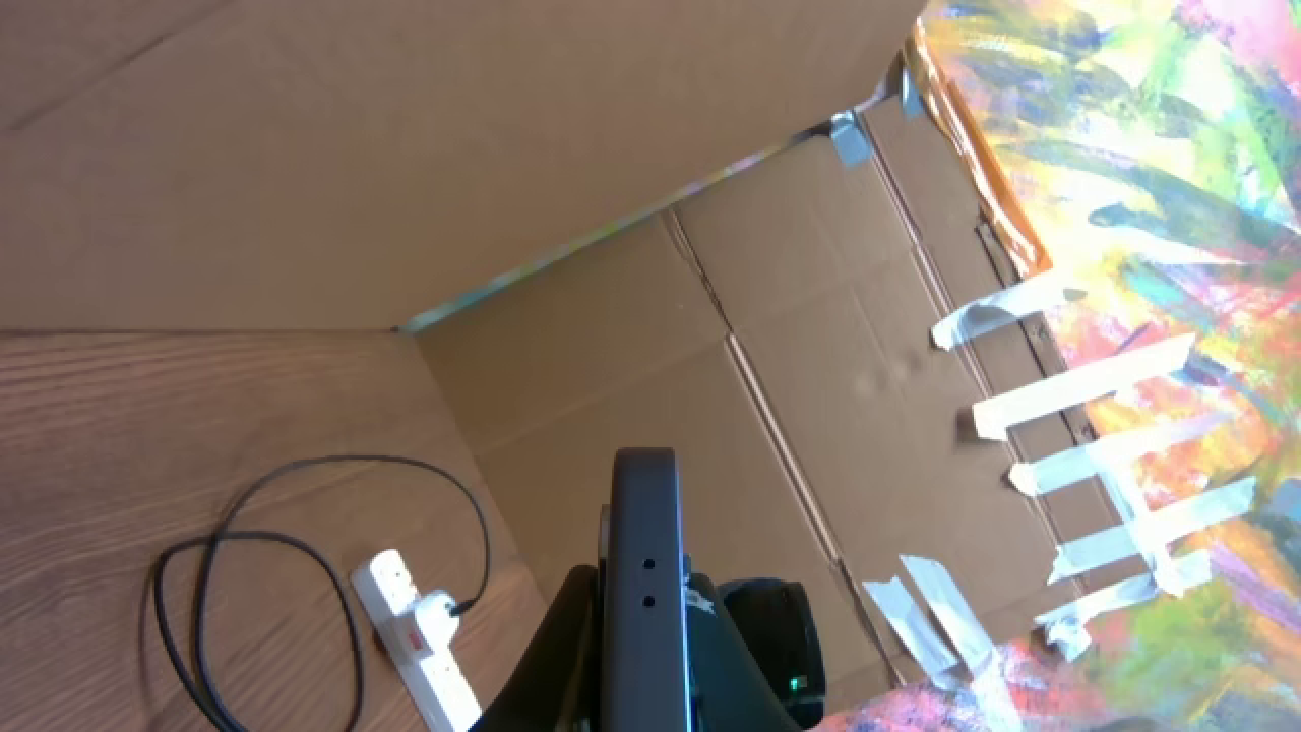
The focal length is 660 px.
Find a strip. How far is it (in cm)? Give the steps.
Location: (1094, 379)
Opposite edges: (976, 426), (1189, 352)
Size in the image = sqrt((1189 - 976)^2 + (426 - 352)^2) = 225 px
Physical size: about 31.5 cm
Distance = focal length * physical size / size in the image = 660 * 31.5 / 225 = 92.4 cm
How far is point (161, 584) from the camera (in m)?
0.436
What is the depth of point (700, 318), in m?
0.986
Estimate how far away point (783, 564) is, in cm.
99.0
